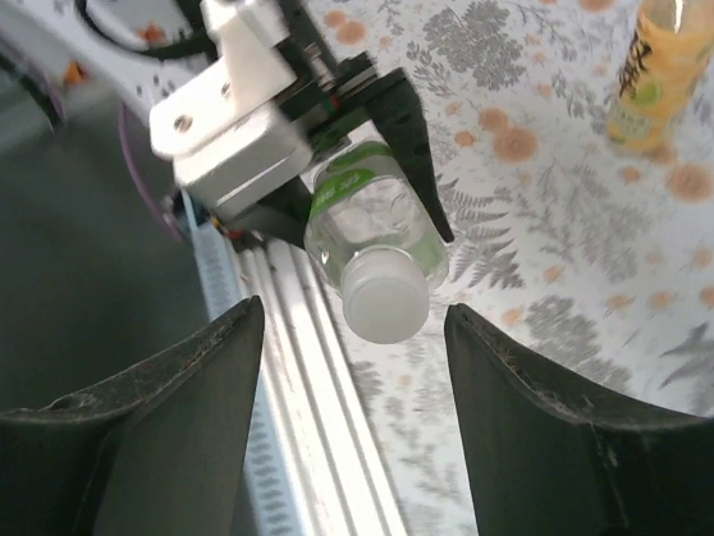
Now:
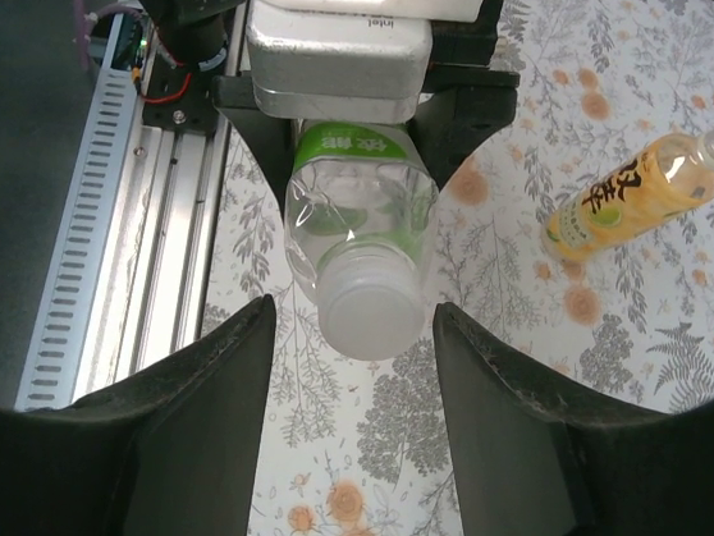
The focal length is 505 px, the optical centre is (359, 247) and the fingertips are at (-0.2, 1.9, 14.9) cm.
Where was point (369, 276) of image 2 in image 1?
[365, 276]
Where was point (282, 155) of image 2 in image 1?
[297, 229]
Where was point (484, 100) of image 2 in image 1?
[387, 103]
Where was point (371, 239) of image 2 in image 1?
[368, 248]
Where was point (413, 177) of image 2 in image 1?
[384, 186]
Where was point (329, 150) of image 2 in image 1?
[319, 205]
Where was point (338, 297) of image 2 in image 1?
[351, 300]
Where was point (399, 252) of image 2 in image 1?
[390, 248]
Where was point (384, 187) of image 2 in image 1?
[364, 206]
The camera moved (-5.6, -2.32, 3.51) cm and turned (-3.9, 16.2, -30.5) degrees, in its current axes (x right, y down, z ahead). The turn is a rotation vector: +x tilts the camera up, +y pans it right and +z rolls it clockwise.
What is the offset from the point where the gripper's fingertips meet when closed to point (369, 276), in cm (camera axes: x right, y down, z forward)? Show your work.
In image 1: (365, 276)
Lens distortion: small
With the camera's turn undone = (365, 276) rotated by (3.9, -16.2, 30.5) degrees = (218, 204)
Shift in x = 218 − 369 = -151 px
Pixels from centre = 218 − 359 = -141 px
Depth = (focal length × move right − pixels from centre × move ahead) ÷ shift = (505 × (-5.6) − (-141) × 3.51) ÷ (-151) = (-2828 − (-494.91)) ÷ (-151) = -2333.09 ÷ (-151) = 15.5 cm
Right of the camera = (x − centre x) × depth ÷ focal length = (369 − 359) × 15.5 ÷ 505 = 0.3 cm
Down from the camera = (y − centre y) × depth ÷ focal length = (276 − 247) × 15.5 ÷ 505 = 0.9 cm
From the fingertips = (right, down, depth) − fingertips = (0.3, 0.9, 15.5) − (-0.2, 1.9, 14.9) = (0.5, -1.0, 0.6) cm
Is that point where the fingertips would close? maybe
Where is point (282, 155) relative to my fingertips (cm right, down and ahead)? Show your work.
In image 1: (297, 229)
Lens distortion: small
With the camera's turn undone = (297, 229) rotated by (3.9, -16.2, 30.5) degrees = (178, 123)
Shift in x = 178 − 282 = -104 px
Pixels from centre = 178 − 359 = -181 px
Depth = (focal length × move right − pixels from centre × move ahead) ÷ shift = (505 × (-5.6) − (-181) × 3.51) ÷ (-104) = (-2828 − (-635.31)) ÷ (-104) = -2192.69 ÷ (-104) = 21.1 cm
Right of the camera = (x − centre x) × depth ÷ focal length = (282 − 359) × 21.1 ÷ 505 = -3.2 cm
Down from the camera = (y − centre y) × depth ÷ focal length = (155 − 247) × 21.1 ÷ 505 = -3.8 cm
From the fingertips = (right, down, depth) − fingertips = (-3.2, -3.8, 21.1) − (-0.2, 1.9, 14.9) = (-3.0, -5.7, 6.2) cm
Is that point where the fingertips would close? no
